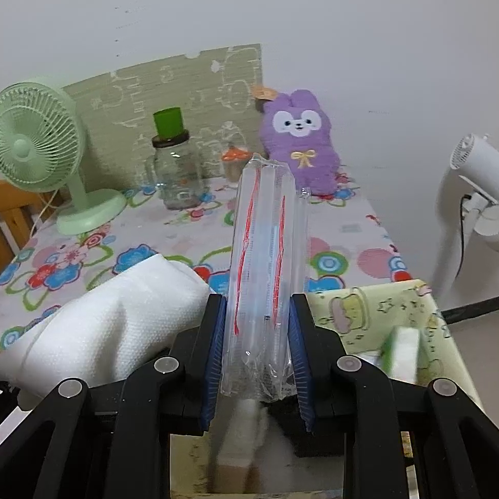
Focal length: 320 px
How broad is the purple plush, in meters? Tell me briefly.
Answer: The purple plush: about 0.119 meters.
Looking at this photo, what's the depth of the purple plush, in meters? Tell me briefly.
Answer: The depth is 0.552 meters.
